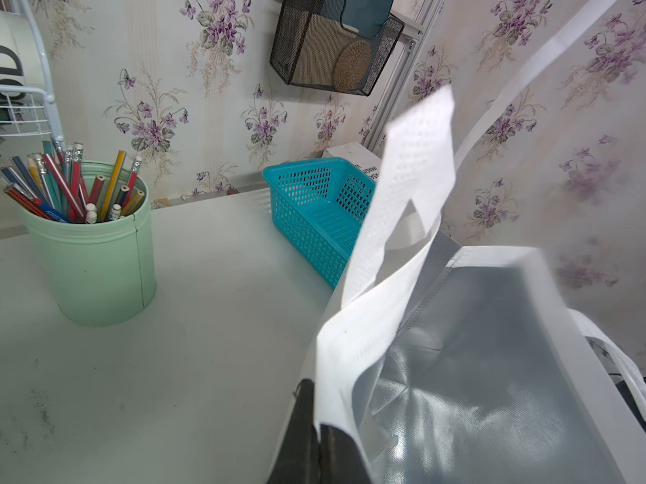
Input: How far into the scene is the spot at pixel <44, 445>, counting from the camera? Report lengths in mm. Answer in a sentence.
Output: The camera is separated from the spot at pixel <44, 445> by 252 mm.
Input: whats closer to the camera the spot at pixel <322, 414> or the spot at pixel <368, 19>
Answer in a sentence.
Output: In this photo, of the spot at pixel <322, 414> and the spot at pixel <368, 19>, the one closer to the camera is the spot at pixel <322, 414>.
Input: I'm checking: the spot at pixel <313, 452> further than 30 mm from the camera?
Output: yes
